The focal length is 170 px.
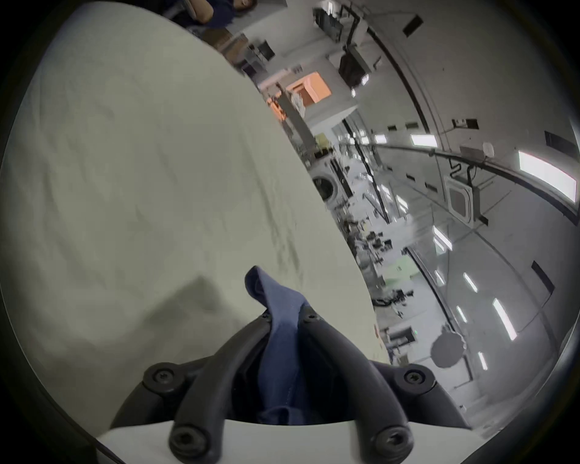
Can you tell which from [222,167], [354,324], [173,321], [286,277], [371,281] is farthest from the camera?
[371,281]

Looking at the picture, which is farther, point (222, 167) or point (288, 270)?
point (288, 270)

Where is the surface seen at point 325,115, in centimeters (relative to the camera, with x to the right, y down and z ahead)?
(137.8, -447.1, 559.5)

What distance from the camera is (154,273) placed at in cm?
8.8

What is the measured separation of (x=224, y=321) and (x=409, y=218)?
28.011 ft

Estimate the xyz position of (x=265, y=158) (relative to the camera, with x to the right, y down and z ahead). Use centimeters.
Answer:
(-5.6, -16.6, 36.7)

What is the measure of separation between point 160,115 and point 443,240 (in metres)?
6.852

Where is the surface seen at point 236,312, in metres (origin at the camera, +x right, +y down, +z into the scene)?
(-0.048, 0.073, 0.140)

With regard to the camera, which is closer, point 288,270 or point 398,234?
point 288,270

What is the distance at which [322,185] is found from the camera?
88.10 inches

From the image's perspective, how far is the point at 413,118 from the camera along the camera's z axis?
16.114 feet

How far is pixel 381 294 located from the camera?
4.760m

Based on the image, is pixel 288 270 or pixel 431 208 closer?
pixel 288 270

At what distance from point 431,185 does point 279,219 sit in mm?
9402

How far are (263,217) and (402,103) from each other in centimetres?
850.8

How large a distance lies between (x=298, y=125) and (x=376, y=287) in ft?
17.666

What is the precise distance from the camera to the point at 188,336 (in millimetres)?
90

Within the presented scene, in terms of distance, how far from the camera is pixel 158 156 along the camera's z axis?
11.5cm

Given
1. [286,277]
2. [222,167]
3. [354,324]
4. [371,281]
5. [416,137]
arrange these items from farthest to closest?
[371,281], [416,137], [354,324], [286,277], [222,167]

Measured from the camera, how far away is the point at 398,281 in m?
4.714

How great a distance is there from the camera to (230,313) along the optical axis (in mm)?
134

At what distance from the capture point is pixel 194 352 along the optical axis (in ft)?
0.288

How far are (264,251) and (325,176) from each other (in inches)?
82.23
